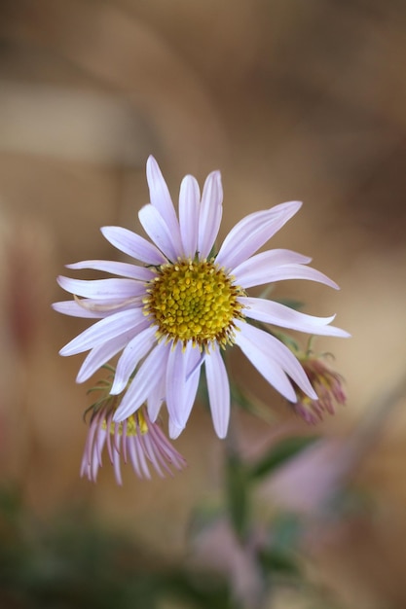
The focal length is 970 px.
**Question:** I'd like to know the width of the yellow disc floret at <194, 303>. (in cm)
**Answer:** 1.2

**Question:** please estimate depth for the white petal at <289, 317>
(in cm)
**Answer:** 11.4

**Question:** I'm curious how long the white petal at <289, 317> is. (in cm)
**Answer:** 1.4

